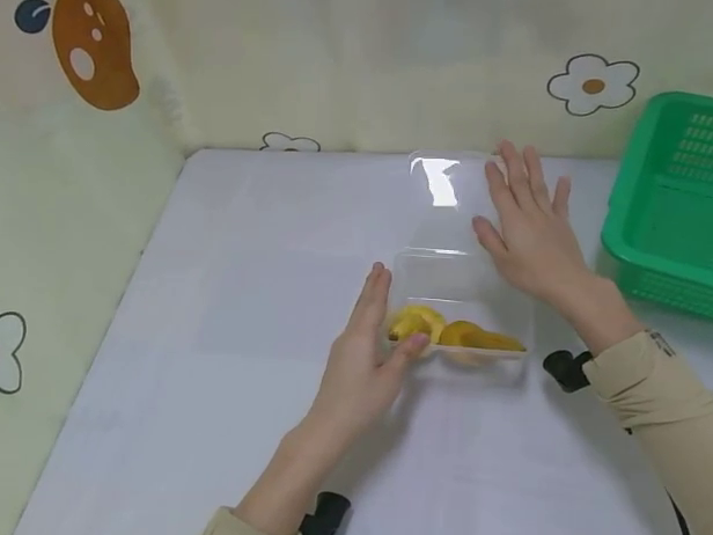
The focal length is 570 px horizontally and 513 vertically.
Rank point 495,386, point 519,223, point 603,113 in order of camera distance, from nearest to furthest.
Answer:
point 519,223 → point 495,386 → point 603,113

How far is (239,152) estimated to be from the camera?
29.78 inches

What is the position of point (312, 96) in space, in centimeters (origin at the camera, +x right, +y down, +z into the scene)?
(-5.0, -21.8, 65.5)

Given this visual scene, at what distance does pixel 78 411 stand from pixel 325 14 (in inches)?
18.50

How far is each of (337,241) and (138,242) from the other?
0.719 feet

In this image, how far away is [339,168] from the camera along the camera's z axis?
2.326ft

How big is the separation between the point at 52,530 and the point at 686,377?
0.50m

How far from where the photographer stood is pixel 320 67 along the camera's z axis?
61.5cm

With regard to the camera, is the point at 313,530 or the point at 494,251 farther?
the point at 494,251

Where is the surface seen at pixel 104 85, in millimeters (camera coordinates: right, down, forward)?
(-237, -192, 557)

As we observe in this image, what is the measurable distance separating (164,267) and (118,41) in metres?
0.26

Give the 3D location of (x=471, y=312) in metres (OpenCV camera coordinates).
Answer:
(0.114, 0.049, 0.554)

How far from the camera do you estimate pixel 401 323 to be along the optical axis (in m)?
0.49

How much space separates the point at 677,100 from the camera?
22.77 inches

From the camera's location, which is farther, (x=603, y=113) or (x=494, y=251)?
(x=603, y=113)

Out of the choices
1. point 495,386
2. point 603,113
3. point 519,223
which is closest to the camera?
point 519,223

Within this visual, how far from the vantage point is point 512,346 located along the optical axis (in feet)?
1.60

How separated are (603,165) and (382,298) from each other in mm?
412

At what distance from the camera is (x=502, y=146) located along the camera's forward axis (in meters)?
0.52

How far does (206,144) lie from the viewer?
761 mm

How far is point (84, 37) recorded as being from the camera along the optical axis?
0.52 meters

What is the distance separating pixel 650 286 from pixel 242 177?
1.587 ft
